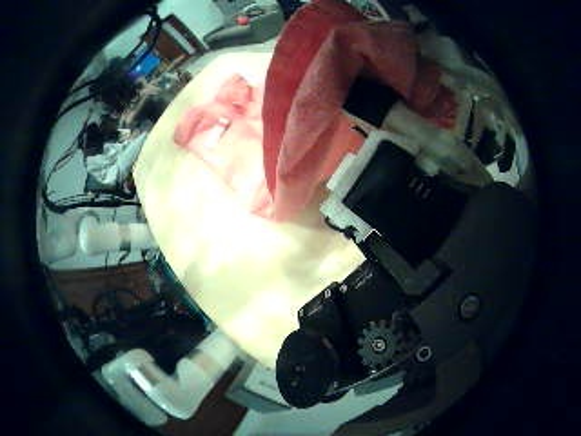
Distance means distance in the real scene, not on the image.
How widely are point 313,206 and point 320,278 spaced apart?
0.447ft

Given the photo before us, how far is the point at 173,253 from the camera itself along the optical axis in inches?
12.42

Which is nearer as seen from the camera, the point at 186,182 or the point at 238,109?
the point at 238,109

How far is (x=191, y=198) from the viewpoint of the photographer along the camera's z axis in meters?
0.309

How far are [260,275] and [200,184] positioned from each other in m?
0.261

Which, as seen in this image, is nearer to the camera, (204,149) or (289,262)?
(289,262)

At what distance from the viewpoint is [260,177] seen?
0.257 meters

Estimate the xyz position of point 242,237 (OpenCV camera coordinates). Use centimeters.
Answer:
(-9.1, 4.7, 27.2)

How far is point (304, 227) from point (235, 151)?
8.51 inches

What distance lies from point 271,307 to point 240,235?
166 millimetres

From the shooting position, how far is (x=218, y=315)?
0.902 feet

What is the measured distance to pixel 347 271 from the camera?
0.745ft

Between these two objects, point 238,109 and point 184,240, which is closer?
point 238,109

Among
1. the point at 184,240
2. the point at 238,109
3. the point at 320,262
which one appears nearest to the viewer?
the point at 320,262

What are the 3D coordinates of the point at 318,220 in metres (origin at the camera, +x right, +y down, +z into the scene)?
(0.058, 0.011, 0.244)

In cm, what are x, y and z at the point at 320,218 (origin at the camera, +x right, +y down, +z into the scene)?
(6.1, 0.8, 24.3)

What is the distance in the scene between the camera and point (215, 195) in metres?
0.293

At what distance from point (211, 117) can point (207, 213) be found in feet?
0.809

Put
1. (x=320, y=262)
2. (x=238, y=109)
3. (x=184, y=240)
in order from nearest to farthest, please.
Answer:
(x=320, y=262) < (x=238, y=109) < (x=184, y=240)

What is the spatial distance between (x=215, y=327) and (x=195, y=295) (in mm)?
138

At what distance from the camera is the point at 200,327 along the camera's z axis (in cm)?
32.8

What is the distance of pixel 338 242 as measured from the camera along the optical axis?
234mm

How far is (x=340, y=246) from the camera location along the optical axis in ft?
0.765
